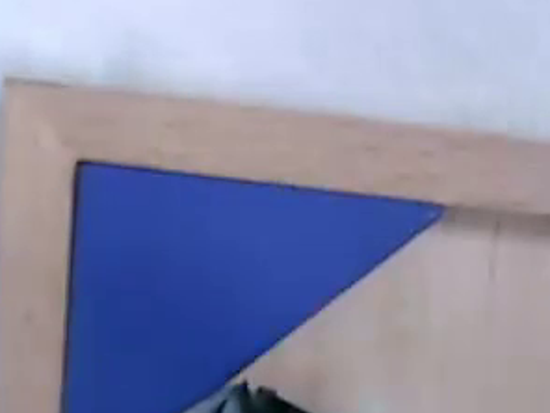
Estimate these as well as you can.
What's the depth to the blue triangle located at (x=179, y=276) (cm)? Close to 11.5 centimetres.
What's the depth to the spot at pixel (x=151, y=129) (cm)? Close to 11.2 centimetres.
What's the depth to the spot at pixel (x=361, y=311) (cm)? Close to 11.7 centimetres.
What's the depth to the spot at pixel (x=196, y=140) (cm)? Close to 11.3 centimetres.
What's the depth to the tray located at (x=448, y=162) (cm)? Close to 11.3 centimetres.
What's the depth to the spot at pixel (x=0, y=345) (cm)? Close to 11.7 centimetres.
